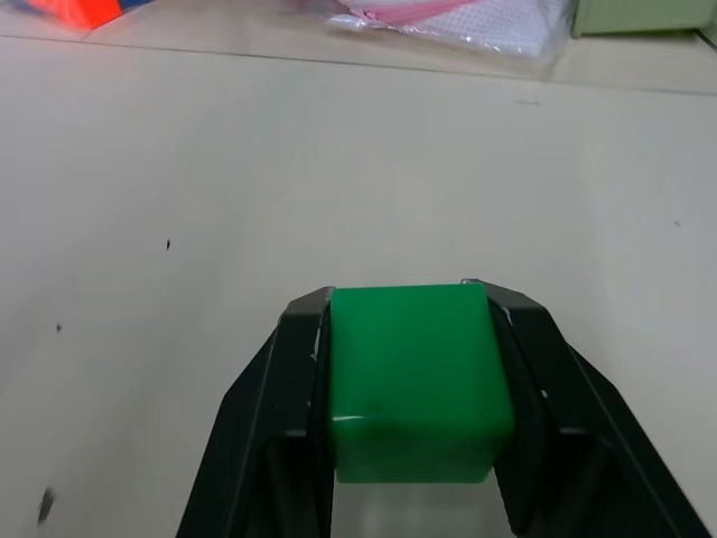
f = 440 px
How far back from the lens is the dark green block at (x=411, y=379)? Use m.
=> Depth: 0.07m.
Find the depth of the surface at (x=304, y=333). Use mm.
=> Roughly 70mm.
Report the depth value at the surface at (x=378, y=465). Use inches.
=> Roughly 3in.
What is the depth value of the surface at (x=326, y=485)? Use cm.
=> About 6cm.
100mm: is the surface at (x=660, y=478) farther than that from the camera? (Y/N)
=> N
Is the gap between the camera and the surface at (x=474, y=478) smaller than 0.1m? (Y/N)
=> Y
